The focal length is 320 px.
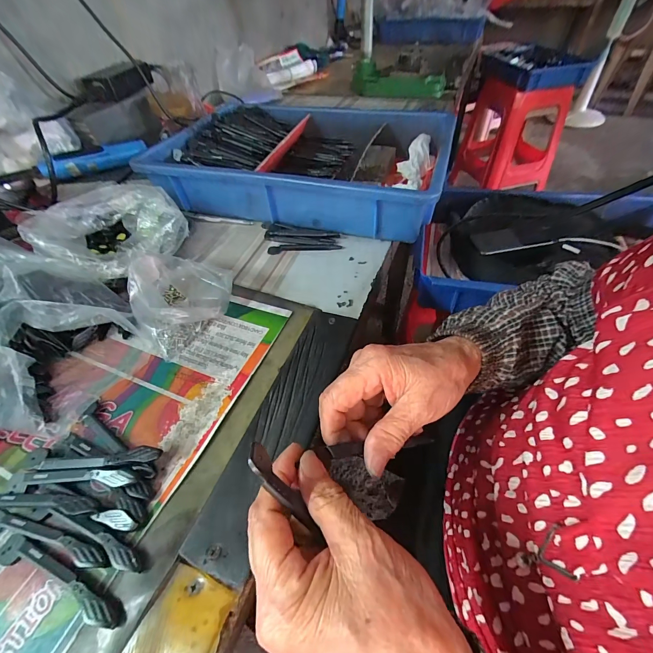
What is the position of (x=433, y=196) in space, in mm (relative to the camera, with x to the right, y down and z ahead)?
(119, -144, 352)

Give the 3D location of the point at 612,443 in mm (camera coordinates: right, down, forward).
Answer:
(162, 67, 180)

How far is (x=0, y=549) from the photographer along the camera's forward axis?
21.6 cm

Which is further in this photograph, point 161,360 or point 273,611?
point 161,360

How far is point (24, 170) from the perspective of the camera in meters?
0.516

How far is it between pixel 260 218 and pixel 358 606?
0.451 m

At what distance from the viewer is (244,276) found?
398mm

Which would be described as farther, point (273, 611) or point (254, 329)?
point (254, 329)

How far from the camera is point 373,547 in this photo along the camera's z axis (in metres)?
0.146

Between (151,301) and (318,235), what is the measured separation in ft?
0.737

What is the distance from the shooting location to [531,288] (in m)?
0.334

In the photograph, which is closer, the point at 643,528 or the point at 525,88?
the point at 643,528

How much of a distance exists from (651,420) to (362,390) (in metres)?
0.155

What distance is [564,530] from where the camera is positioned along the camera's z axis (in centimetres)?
18.6

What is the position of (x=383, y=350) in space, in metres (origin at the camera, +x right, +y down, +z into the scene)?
(0.038, 0.016, 0.209)

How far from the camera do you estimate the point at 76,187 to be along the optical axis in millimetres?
531

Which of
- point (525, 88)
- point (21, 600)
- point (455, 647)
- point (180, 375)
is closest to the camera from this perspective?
point (455, 647)

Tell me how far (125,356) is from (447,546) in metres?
0.366

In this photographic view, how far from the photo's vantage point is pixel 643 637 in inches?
5.75

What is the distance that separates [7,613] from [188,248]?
1.269 ft

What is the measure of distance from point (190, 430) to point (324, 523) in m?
0.153

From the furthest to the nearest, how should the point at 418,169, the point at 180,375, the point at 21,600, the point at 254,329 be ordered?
the point at 418,169 > the point at 254,329 > the point at 180,375 > the point at 21,600

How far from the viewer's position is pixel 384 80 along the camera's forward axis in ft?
2.942
